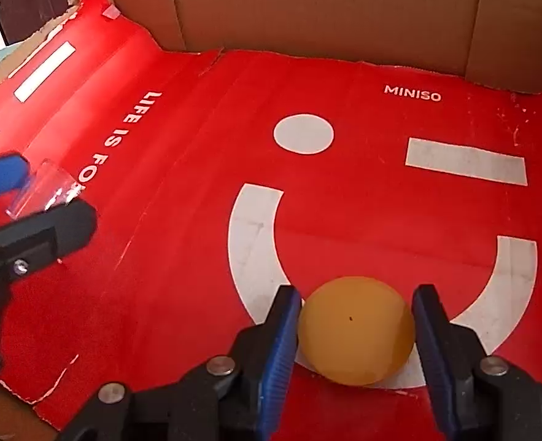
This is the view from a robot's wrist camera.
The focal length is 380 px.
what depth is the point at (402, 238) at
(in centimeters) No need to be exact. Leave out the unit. 15
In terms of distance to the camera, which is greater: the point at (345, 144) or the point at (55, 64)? point at (55, 64)
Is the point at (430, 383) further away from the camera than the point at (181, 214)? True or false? false
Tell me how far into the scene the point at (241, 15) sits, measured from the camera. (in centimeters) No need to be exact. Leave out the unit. 24
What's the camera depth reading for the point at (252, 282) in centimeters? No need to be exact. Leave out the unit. 15
